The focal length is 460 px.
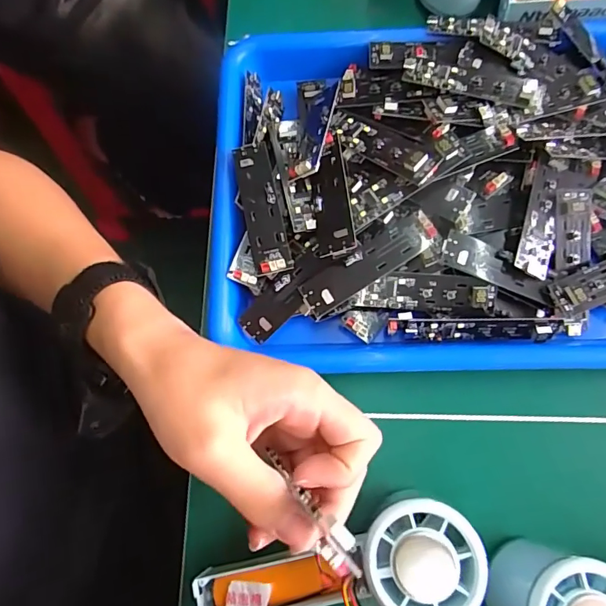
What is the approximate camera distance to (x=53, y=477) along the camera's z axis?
284 millimetres

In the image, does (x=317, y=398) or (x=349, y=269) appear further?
(x=349, y=269)

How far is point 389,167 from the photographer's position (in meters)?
0.293

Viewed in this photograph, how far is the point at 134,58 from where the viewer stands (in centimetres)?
55.0

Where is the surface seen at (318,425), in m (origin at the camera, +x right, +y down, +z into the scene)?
(0.007, 0.056, 0.212)

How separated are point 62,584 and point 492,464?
0.281 metres

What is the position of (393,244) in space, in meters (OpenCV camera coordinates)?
(0.057, -0.036, 0.287)

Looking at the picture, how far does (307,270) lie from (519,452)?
177mm

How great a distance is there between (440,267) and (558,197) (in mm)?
90

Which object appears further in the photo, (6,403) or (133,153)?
(133,153)

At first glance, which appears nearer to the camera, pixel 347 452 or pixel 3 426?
pixel 347 452

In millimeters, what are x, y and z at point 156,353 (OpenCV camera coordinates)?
(-71, 25, 223)

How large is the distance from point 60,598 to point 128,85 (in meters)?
0.571

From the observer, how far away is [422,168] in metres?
0.282

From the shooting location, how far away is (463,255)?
0.285 meters

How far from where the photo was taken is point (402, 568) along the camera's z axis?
8.86 inches

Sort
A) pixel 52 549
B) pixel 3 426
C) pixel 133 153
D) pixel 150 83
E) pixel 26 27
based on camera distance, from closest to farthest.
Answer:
1. pixel 3 426
2. pixel 52 549
3. pixel 26 27
4. pixel 150 83
5. pixel 133 153

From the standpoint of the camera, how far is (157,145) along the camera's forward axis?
731mm

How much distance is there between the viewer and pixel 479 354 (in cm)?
27.7

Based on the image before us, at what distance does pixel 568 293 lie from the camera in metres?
0.277

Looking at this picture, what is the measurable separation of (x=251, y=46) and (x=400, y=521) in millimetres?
337

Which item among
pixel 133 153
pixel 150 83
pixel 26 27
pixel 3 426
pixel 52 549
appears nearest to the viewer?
pixel 3 426

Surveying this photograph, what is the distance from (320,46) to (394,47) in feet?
0.180
